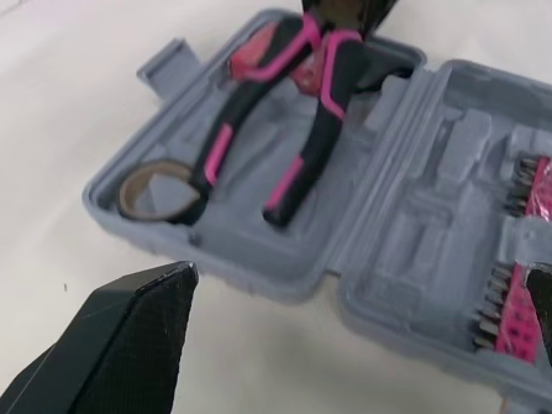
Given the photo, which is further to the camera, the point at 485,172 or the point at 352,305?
the point at 485,172

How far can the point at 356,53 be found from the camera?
235mm

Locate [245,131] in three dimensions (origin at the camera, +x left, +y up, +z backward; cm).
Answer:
(1.6, 4.1, -27.3)

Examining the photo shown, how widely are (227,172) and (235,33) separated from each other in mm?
118

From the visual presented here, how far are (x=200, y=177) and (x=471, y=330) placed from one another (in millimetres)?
145

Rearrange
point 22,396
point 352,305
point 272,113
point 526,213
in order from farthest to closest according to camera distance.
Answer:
point 272,113 > point 526,213 > point 352,305 > point 22,396

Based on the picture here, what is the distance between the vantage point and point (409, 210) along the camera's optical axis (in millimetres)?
239

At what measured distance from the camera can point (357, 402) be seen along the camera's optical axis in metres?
0.187

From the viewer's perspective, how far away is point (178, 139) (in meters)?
0.268

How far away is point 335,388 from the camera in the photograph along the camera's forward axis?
191 millimetres

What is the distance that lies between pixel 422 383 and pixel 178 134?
17.7 centimetres

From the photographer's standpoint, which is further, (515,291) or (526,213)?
(526,213)

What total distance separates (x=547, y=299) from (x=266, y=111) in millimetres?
213

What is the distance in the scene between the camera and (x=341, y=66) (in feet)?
0.757

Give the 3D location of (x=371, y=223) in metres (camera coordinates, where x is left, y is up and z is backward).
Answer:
(-0.045, -0.008, -0.227)

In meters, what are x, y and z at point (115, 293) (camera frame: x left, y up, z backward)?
(0.025, -0.014, -0.077)

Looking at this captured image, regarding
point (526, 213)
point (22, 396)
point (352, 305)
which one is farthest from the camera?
point (526, 213)

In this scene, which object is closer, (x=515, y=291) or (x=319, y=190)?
(x=515, y=291)

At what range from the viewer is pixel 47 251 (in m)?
0.235

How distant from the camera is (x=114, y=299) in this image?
0.247 feet

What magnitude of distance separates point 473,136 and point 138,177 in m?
0.182

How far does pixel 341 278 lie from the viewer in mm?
205

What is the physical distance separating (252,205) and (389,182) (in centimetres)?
7.0
